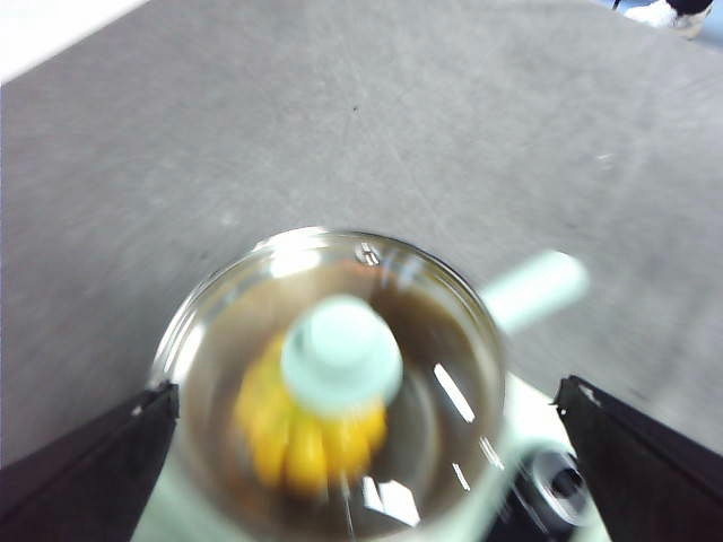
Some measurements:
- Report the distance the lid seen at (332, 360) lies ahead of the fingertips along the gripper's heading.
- about 5.9 cm
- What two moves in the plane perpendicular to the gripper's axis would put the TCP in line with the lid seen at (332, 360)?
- left: 1.5 cm; down: 2.5 cm
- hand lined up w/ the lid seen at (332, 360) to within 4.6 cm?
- yes
